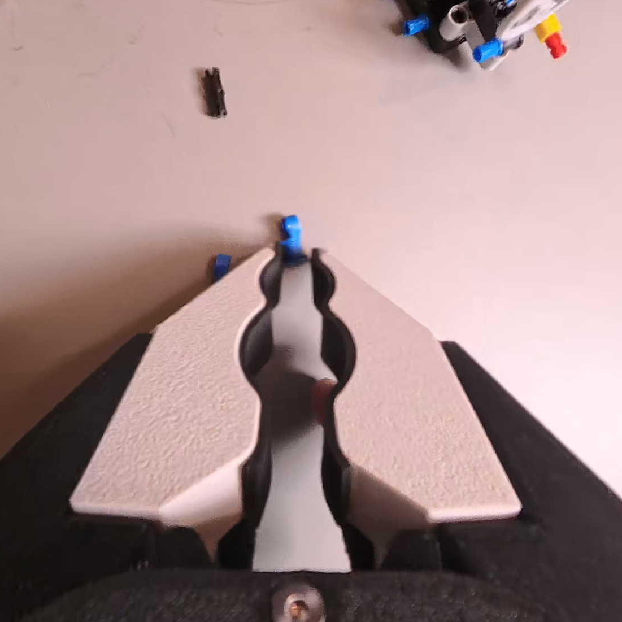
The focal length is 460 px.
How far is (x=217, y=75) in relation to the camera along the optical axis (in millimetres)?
151

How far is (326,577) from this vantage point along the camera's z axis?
0.054 metres

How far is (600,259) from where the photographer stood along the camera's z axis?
17.4 cm

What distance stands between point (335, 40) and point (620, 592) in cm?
17.2

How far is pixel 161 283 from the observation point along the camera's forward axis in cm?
15.0

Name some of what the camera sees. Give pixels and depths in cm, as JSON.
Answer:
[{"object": "blue pin", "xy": [291, 236], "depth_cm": 15.3}]

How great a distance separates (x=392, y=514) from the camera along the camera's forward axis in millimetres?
69

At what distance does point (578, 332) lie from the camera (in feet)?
0.561

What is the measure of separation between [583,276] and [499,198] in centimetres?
4.3

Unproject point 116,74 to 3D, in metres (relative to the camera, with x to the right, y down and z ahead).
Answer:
(-0.067, -0.081, 0.151)

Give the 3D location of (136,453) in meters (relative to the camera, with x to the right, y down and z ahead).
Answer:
(-0.027, 0.022, 0.071)

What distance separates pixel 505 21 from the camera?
0.124 metres

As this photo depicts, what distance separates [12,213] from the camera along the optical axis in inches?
5.68
